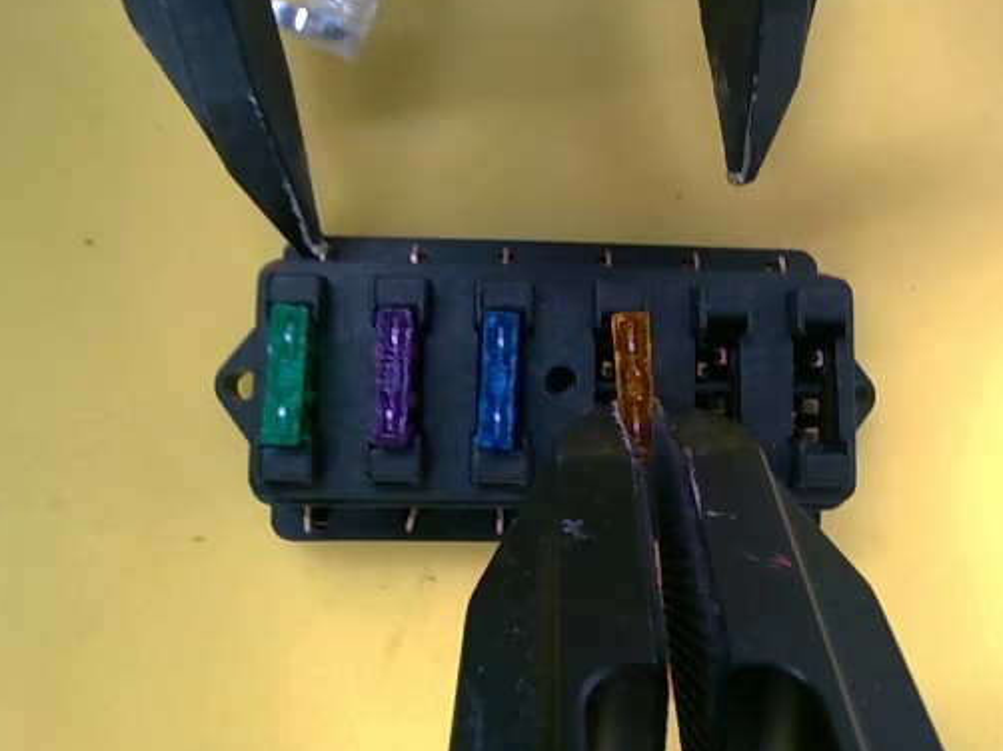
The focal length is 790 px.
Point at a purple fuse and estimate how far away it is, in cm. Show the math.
Location: (392, 378)
Edges: (394, 306), (394, 450)
Span in the image = 450 - 306 = 144 px
True span ≈ 2.2 cm
Distance = focal length · true span / span in the image = 790 · 2.2 / 144 = 12.1 cm
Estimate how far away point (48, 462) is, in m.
0.13
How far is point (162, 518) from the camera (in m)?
0.14
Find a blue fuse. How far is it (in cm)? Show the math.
Location: (502, 374)
Edges: (497, 452), (500, 310)
Span in the image = √((500 - 497)² + (452 - 310)²) = 142 px
True span ≈ 2.2 cm
Distance = focal length · true span / span in the image = 790 · 2.2 / 142 = 12.2 cm
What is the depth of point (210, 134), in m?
0.11
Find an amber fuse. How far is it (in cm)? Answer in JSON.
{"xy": [628, 354], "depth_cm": 11.7}
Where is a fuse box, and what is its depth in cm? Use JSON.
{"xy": [552, 396], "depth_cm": 12.4}
